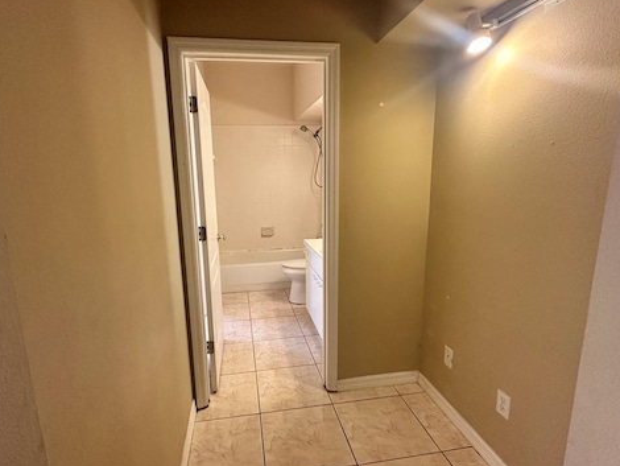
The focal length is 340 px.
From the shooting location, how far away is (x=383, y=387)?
220 cm

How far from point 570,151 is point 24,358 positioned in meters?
1.56

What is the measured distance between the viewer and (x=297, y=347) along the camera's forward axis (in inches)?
105

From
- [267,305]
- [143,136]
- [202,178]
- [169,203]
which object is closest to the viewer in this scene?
[143,136]

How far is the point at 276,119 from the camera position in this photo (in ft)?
12.5

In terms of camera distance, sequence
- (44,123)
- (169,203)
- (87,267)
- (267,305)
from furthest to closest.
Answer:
(267,305), (169,203), (87,267), (44,123)

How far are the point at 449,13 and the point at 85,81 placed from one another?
4.82 ft

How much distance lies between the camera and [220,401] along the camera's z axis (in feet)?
6.62

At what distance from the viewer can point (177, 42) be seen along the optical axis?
1.57m

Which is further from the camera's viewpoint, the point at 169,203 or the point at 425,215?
the point at 425,215

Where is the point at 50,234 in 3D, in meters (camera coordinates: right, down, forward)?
(-0.44, 0.00, 0.55)

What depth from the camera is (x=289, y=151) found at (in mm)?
3908

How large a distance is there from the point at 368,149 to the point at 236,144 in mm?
2277

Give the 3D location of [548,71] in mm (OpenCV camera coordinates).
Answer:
(852, -580, 1277)

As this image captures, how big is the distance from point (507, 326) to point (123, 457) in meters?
1.51

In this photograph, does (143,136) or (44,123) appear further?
(143,136)

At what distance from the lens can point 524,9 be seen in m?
1.31

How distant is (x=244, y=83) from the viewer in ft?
12.0

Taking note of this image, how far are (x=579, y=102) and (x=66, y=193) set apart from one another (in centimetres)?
149

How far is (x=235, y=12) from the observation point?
1.62m

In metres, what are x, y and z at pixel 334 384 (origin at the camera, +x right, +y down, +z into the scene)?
(0.14, 0.95, 2.12)

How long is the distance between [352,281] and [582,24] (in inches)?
56.7

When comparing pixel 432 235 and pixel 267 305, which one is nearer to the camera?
pixel 432 235
